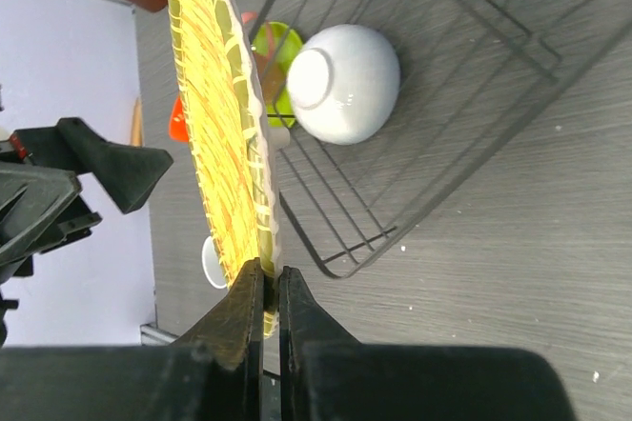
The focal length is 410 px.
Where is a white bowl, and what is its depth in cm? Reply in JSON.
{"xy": [345, 67], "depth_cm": 36.8}
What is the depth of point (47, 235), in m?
0.29
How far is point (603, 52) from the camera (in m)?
0.30
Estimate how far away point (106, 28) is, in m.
0.87
